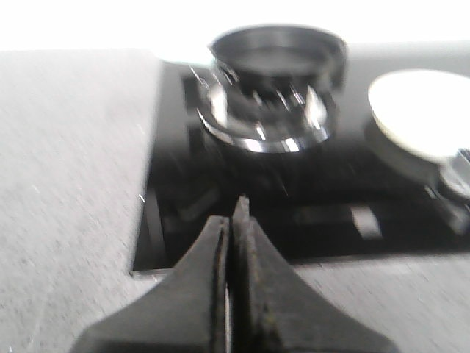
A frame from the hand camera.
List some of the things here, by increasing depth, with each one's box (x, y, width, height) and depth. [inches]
- black gas stove: [132, 48, 338, 225]; 14.1 in
- black pot: [210, 26, 137, 70]; 18.1 in

